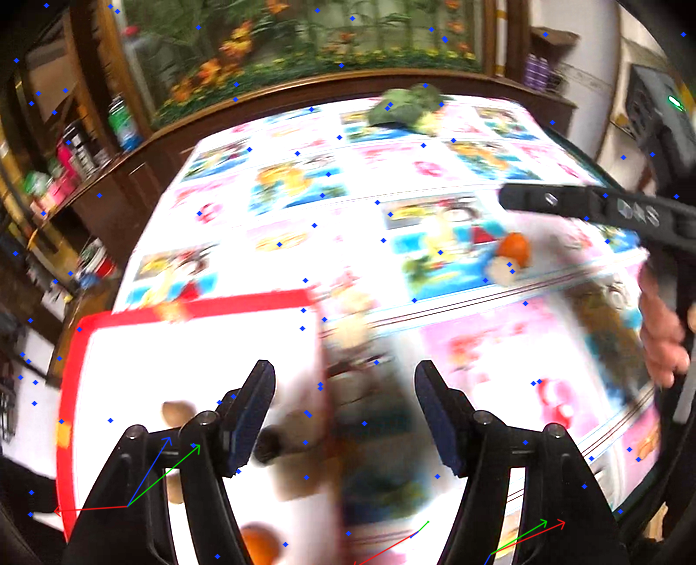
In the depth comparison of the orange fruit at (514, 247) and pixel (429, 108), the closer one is the orange fruit at (514, 247).
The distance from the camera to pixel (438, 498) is 11.8 cm.
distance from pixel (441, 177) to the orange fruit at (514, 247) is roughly 15.2 cm
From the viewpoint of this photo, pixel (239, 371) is 17.5 cm away.
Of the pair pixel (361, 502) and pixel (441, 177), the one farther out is pixel (441, 177).
